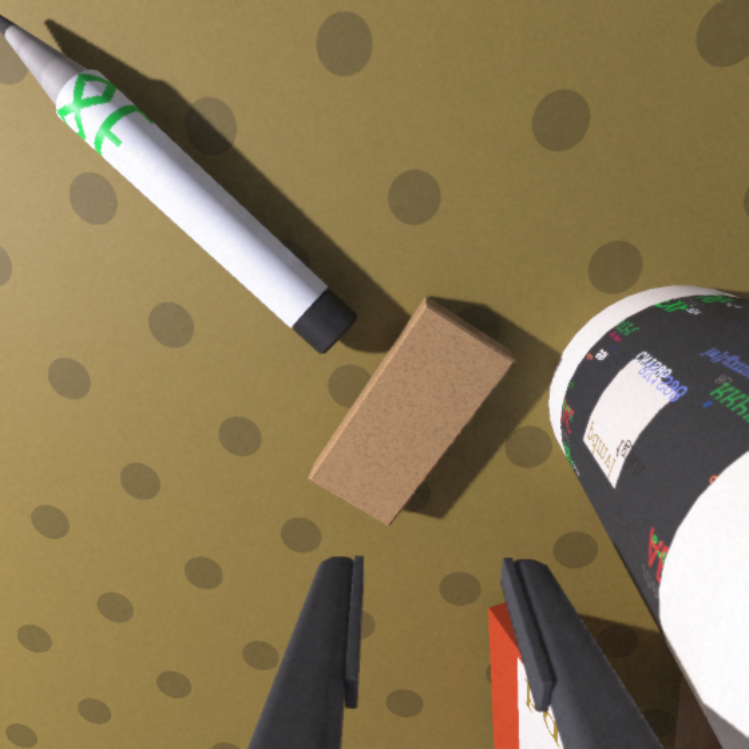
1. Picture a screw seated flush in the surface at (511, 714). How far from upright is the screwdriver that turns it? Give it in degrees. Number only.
69
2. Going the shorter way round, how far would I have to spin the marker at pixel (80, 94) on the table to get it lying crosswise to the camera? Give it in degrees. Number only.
43
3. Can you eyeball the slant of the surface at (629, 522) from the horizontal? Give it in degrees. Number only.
90
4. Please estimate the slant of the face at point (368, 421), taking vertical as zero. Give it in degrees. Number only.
90
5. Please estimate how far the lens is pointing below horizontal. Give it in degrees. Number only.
71
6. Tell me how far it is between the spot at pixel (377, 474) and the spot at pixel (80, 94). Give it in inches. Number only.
5.2
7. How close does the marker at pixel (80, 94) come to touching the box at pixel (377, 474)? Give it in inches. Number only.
0.5
